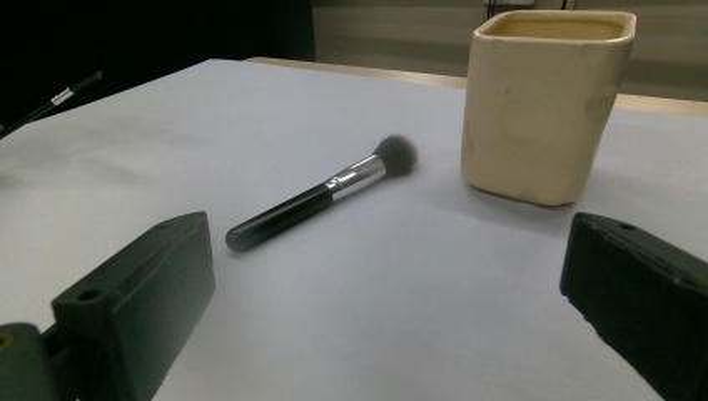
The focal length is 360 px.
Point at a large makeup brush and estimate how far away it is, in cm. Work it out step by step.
Pixel: (389, 162)
Edges: (226, 241), (414, 147)
Apparent size = √((414 − 226)² + (241 − 147)²) = 210 px
Real size ≈ 15.8 cm
Depth = focal length × real size ÷ apparent size = 360 × 15.8 ÷ 210 = 27.1 cm
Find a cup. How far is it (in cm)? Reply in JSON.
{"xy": [550, 55], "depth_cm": 19.1}
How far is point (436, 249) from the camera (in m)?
0.224
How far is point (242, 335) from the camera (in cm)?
18.8
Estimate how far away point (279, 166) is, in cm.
32.7
